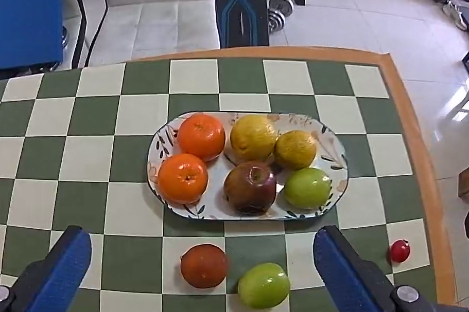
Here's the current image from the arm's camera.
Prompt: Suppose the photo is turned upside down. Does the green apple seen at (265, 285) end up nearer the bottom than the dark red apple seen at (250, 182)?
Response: no

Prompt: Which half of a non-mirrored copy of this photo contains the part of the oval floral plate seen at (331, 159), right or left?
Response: right

